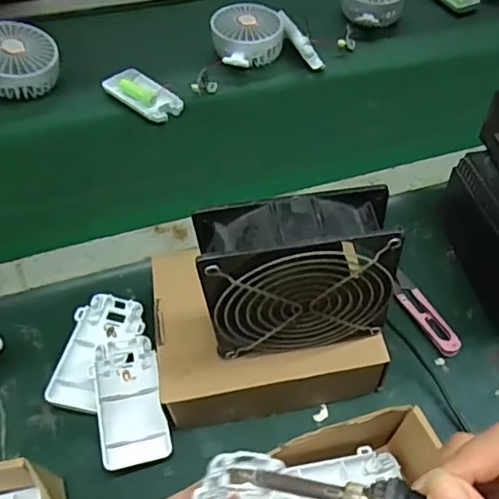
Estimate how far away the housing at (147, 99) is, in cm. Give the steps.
Edges: (114, 75), (177, 116)
Actual size ~ 8.6 cm
Size in pixels = sqrt((177 - 114)**2 + (116 - 75)**2) = 75 px
Focal length ~ 550 px
Distance from the camera = focal length * actual size / size in pixels = 550 * 8.6 / 75 = 63.1 cm
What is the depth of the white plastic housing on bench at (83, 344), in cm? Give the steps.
Edges: (117, 296), (74, 410)
Actual size ~ 9.6 cm
Size in pixels = sqrt((117 - 74)**2 + (410 - 296)**2) = 122 px
Distance from the camera = focal length * actual size / size in pixels = 550 * 9.6 / 122 = 43.3 cm
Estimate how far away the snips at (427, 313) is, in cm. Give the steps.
Edges: (396, 277), (458, 353)
Actual size ~ 8.6 cm
Size in pixels = sqrt((458 - 396)**2 + (353 - 277)**2) = 98 px
Distance from the camera = focal length * actual size / size in pixels = 550 * 8.6 / 98 = 48.3 cm
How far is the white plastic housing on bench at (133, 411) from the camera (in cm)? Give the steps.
Edges: (116, 342), (138, 465)
Actual size ~ 9.3 cm
Size in pixels = sqrt((138 - 116)**2 + (465 - 342)**2) = 125 px
Distance from the camera = focal length * actual size / size in pixels = 550 * 9.3 / 125 = 40.9 cm
